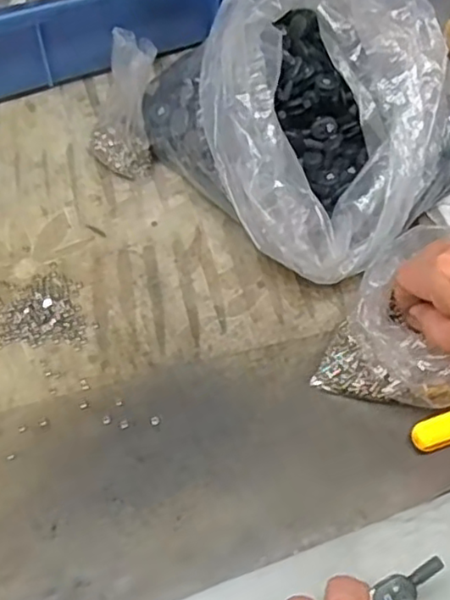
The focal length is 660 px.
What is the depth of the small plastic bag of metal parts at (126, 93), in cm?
46.1
